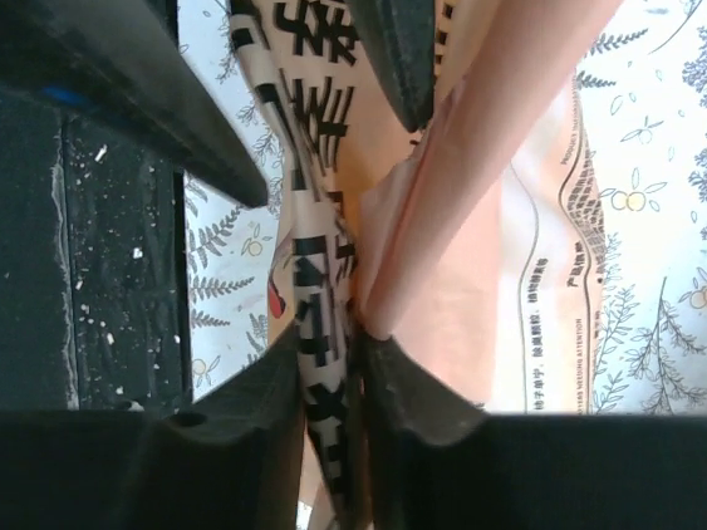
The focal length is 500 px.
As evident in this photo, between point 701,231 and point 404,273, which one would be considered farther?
point 701,231

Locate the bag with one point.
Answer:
[529, 271]

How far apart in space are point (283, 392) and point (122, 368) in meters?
0.225

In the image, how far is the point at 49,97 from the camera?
0.060 metres

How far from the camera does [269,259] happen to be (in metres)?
0.261

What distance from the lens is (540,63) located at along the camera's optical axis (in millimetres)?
78

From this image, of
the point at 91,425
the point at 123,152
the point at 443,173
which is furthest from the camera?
the point at 123,152

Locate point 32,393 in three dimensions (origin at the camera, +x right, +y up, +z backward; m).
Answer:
(-0.186, -0.075, -0.278)

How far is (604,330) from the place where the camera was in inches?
9.93

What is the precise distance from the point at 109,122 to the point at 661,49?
10.38 inches

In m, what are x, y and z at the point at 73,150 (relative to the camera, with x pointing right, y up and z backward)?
(-0.154, 0.063, -0.265)

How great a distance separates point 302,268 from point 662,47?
23.8 cm

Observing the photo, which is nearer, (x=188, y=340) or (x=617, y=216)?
(x=617, y=216)

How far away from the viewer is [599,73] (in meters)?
0.241

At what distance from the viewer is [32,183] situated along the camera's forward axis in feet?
0.876

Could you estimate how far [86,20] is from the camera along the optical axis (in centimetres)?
5.6

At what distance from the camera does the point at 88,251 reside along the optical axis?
270mm

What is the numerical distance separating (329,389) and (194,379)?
0.618ft
